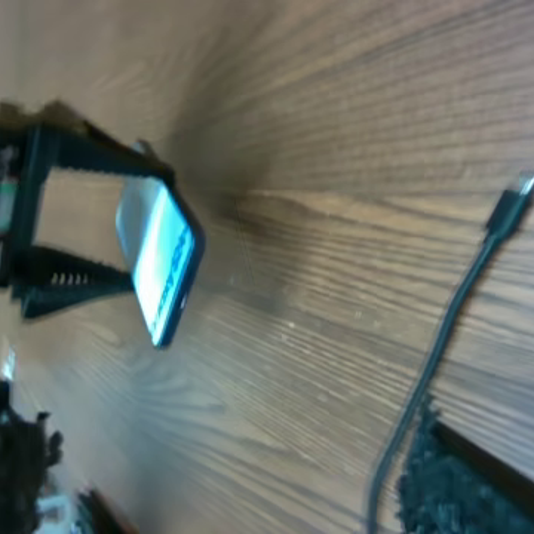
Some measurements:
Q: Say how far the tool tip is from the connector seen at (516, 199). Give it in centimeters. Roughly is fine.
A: 17 centimeters
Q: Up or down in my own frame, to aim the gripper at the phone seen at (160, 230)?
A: down
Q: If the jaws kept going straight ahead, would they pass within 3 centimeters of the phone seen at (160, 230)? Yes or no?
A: no
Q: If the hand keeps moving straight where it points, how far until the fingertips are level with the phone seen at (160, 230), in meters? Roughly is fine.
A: 0.19 meters
